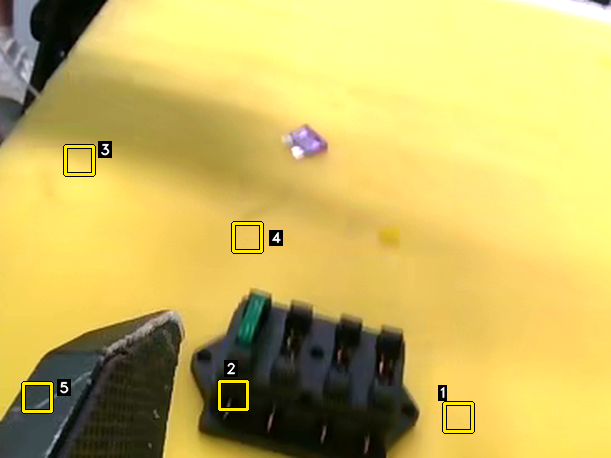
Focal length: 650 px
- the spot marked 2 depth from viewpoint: 21 cm
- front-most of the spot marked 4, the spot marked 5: the spot marked 5
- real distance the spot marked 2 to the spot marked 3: 15 cm
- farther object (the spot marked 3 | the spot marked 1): the spot marked 3
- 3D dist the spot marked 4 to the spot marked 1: 12 cm
